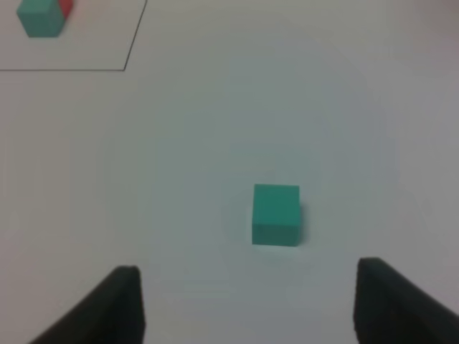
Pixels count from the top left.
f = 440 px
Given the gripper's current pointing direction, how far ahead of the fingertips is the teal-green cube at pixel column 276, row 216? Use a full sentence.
Along where the gripper points, the separation between its tips and the teal-green cube at pixel column 276, row 216 is 224 mm.
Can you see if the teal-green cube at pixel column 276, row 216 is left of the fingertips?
No.
